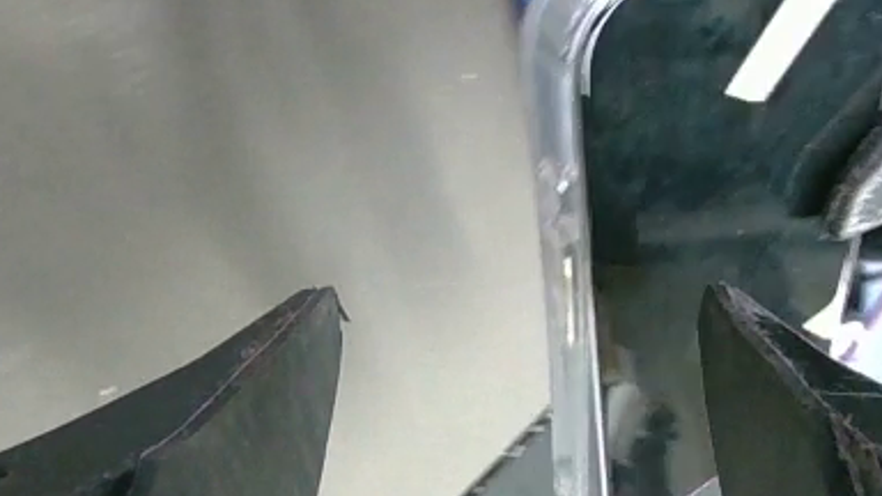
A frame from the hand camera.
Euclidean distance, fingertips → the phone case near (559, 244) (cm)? 2.0 cm
